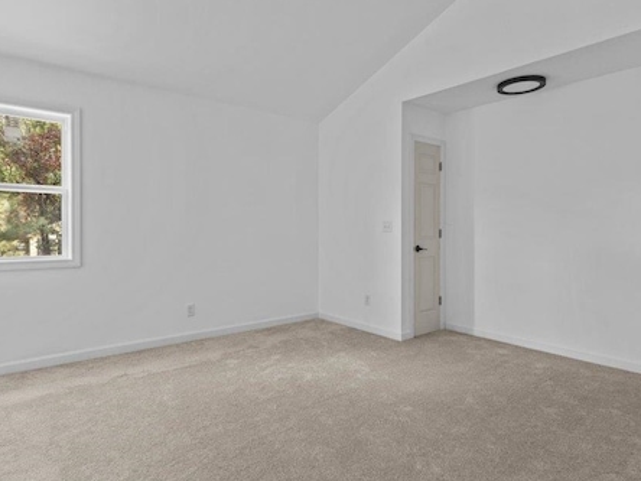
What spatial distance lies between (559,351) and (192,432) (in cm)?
334

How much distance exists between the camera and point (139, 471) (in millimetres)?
2115

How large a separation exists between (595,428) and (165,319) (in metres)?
3.65

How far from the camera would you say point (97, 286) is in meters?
3.97

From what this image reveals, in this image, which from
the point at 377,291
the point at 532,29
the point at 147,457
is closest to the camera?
the point at 147,457

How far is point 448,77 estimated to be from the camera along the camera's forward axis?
409 centimetres

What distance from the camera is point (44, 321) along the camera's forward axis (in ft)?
12.1

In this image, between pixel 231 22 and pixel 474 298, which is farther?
pixel 474 298

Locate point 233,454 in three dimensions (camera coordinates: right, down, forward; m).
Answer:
(-0.46, 1.12, 2.29)

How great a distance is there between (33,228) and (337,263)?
10.4 ft

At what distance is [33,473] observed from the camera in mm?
2100

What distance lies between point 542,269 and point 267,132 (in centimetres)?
328

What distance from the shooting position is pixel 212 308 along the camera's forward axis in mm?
4719

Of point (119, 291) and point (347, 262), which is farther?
point (347, 262)

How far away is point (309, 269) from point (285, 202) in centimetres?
91

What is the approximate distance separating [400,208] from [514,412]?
231 cm

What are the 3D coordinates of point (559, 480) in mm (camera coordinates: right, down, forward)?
(1110, 1114, 2054)

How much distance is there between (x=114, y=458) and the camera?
88.0 inches

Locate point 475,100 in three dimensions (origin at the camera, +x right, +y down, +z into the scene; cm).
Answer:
(158, -143, 449)

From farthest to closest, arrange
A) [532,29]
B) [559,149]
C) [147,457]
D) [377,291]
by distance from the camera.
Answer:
[377,291] > [559,149] > [532,29] > [147,457]

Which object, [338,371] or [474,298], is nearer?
[338,371]

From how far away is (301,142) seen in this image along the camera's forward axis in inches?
216

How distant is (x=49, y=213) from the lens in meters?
3.82
